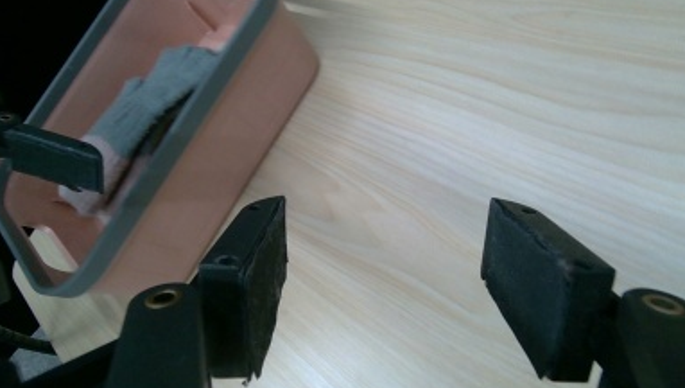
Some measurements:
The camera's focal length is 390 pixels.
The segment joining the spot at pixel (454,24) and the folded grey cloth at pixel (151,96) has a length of 0.23 m.
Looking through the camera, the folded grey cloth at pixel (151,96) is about 0.29 m away.
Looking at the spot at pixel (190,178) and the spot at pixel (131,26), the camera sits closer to the spot at pixel (190,178).
